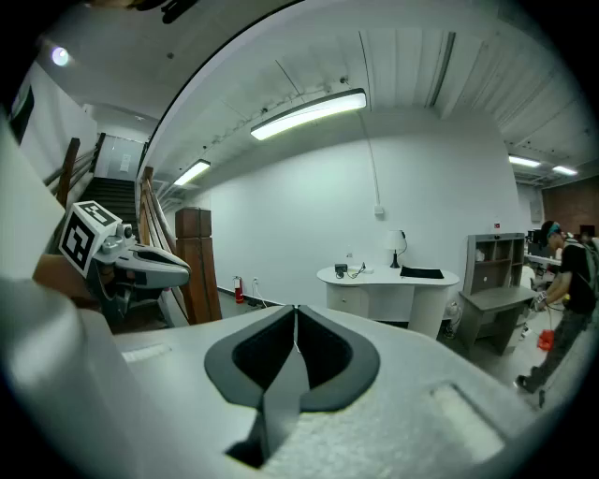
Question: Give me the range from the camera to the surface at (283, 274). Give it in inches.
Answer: 74.5in

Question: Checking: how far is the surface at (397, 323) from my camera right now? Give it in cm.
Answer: 122.7cm

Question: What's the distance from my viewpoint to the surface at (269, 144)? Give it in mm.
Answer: 1908mm

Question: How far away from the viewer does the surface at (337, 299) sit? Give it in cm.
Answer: 108.1cm

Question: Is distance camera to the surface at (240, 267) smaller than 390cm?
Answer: Yes

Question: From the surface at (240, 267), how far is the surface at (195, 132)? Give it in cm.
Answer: 216.9cm

